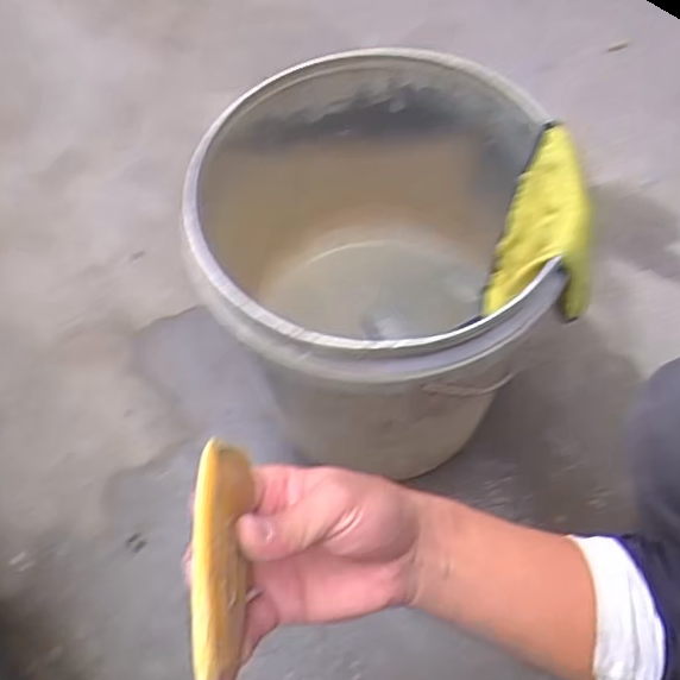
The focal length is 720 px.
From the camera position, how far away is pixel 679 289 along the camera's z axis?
0.93m

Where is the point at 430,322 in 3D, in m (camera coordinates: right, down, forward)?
(0.107, -0.020, 0.842)

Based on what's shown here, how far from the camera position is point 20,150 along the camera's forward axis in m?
1.05

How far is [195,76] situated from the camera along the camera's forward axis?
3.719 ft

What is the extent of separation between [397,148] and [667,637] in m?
0.51

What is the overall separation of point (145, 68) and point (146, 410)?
57.0 cm

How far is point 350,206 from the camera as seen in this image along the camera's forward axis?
79.1 centimetres

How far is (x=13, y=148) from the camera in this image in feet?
3.45

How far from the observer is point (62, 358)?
3.028 feet

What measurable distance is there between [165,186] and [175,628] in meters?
0.59

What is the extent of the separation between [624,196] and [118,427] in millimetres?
745

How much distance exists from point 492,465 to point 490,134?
37.1cm

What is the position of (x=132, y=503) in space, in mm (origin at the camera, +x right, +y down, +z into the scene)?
(-239, 188, 827)

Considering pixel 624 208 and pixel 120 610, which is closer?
pixel 120 610

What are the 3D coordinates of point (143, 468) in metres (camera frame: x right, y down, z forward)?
(-0.231, 0.152, 0.843)

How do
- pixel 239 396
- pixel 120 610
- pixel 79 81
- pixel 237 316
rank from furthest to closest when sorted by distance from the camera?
1. pixel 79 81
2. pixel 239 396
3. pixel 120 610
4. pixel 237 316

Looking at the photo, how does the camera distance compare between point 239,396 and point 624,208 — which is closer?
point 239,396

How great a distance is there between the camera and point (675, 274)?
0.94m

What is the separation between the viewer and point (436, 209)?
79.8 cm

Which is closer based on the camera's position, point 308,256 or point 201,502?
point 201,502

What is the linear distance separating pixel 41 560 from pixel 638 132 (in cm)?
97.1

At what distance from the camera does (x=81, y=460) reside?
83.9cm

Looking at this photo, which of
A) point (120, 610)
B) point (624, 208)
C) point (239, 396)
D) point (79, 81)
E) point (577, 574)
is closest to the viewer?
point (577, 574)
